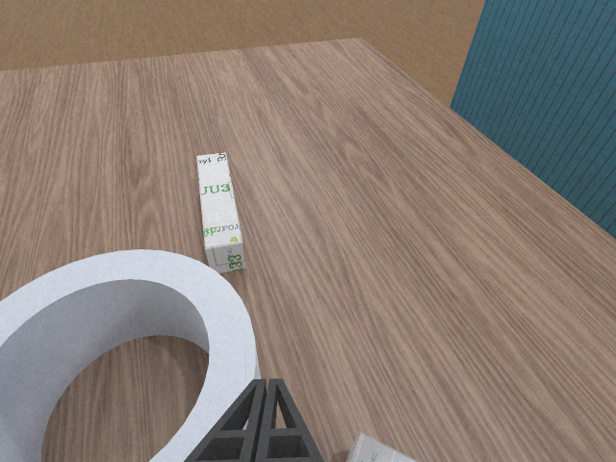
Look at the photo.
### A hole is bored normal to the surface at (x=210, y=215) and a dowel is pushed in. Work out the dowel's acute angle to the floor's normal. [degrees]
0 deg

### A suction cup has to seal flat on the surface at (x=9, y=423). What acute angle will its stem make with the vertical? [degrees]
90 deg

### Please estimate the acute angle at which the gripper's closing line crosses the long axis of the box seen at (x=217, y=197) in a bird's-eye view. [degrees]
77 deg

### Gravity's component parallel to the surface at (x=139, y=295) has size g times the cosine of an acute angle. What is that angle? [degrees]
0 deg

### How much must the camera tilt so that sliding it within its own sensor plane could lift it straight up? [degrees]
46 deg

